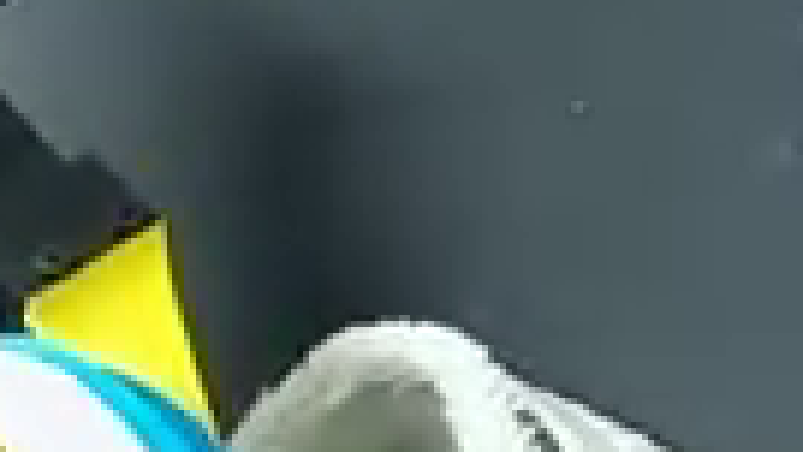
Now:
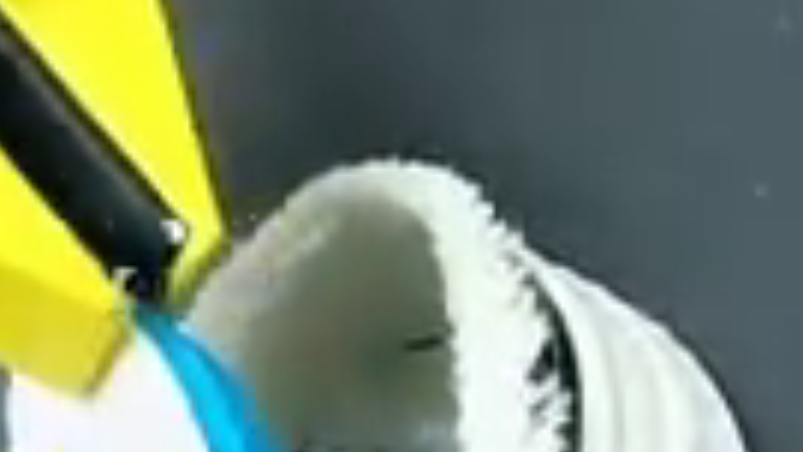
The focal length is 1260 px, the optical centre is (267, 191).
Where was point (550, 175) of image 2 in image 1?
[551, 305]
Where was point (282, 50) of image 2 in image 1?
[295, 181]
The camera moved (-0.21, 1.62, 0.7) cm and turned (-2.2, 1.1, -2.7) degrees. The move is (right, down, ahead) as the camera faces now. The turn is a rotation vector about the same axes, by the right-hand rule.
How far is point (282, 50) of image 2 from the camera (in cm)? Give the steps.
Match in image 1: (295, 181)
Lens distortion: small
Corrected for the turn = (295, 181) rotated by (2.2, -1.1, 2.7) degrees = (272, 133)
Parallax in y = 133 - 50 = 83 px
Pixels from centre = 133 - 191 = -58 px
Depth = (focal length × move down - pixels from centre × move ahead) / parallax = (1260 × 1.62 - (-58) × 0.7) / 83 = (2041.2 - (-40.6)) / 83 = 2081.8 / 83 = 25.1 cm
